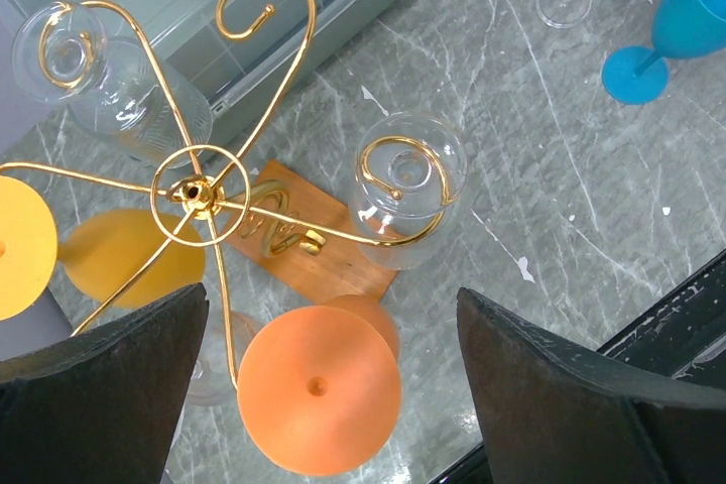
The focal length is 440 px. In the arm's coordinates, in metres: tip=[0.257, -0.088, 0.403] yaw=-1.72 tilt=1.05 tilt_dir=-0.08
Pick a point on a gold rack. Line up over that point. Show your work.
Gold rack: pixel (195, 192)
Going straight down, the gripper lands at: (364, 304)
Offset right in the image ≈ -0.083 m
Offset up in the image ≈ 0.057 m
Image right, in the arm's axes = (cos(yaw), sin(yaw)) = (cos(-1.72), sin(-1.72)) = (-0.149, -0.989)
Image up, in the arm's axes = (-sin(yaw), cos(yaw)) = (0.989, -0.149)
Move = offset right · image right + offset up · image up = -0.083 · (-0.149, -0.989) + 0.057 · (0.989, -0.149) = (0.069, 0.074) m
New position = tip + move = (0.257, -0.088) + (0.069, 0.074) = (0.326, -0.014) m
Distance to move = √(0.069² + 0.074²) = 0.101 m
Lined up before moving (within 0.02 m)? 0.101 ≥ 0.02, so no
